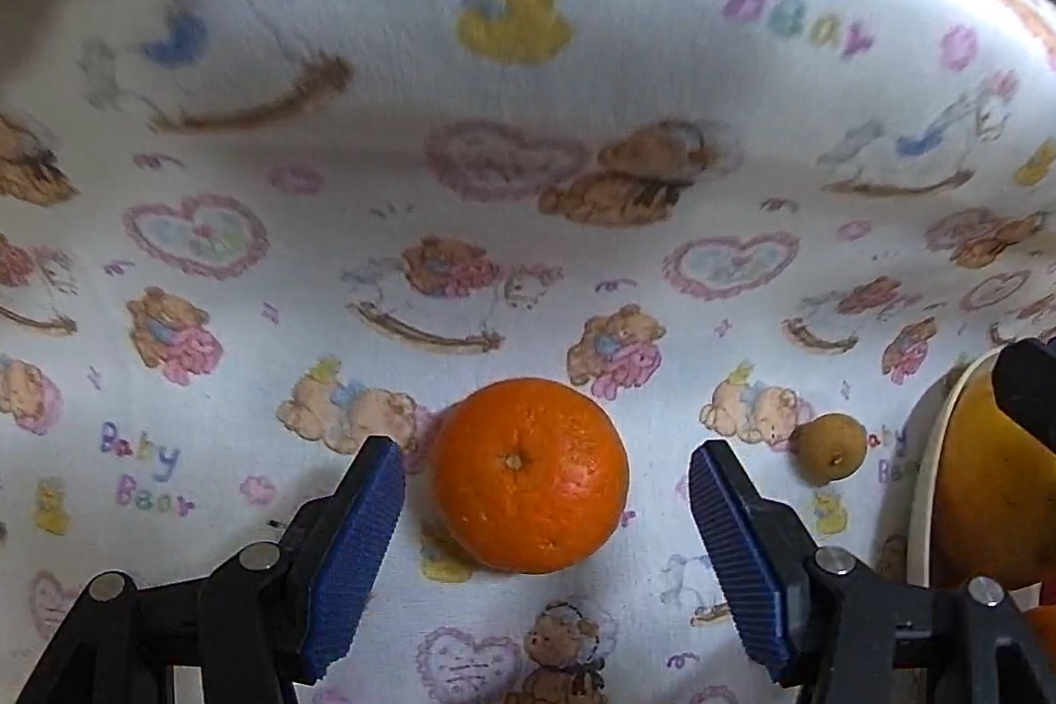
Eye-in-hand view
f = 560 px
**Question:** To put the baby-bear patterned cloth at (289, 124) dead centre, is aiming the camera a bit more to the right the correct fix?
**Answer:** No

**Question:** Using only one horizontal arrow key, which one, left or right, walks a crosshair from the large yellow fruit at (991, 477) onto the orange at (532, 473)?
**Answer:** Left

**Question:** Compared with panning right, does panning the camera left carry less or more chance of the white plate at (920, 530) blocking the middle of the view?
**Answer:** Less

